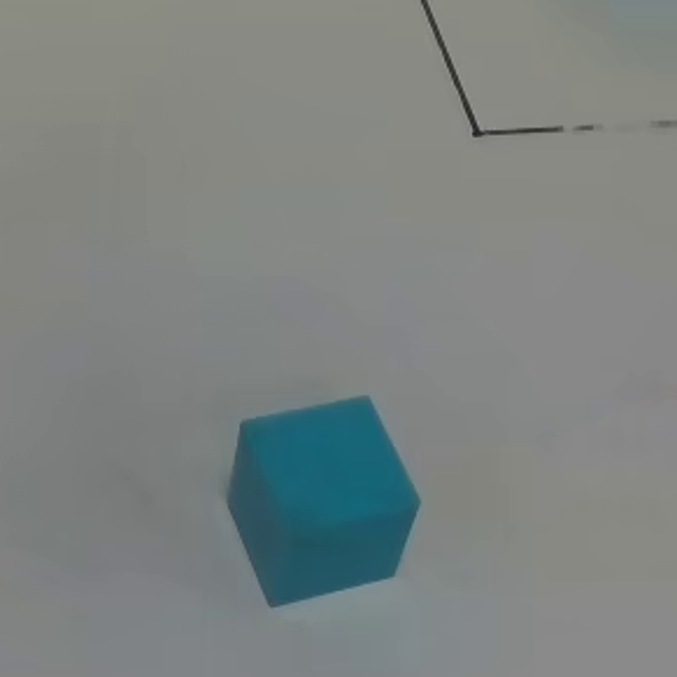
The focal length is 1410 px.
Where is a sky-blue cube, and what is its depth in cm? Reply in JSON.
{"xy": [319, 499], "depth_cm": 37.8}
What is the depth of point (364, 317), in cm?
47.8
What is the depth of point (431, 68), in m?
0.563
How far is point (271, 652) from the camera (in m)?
0.395
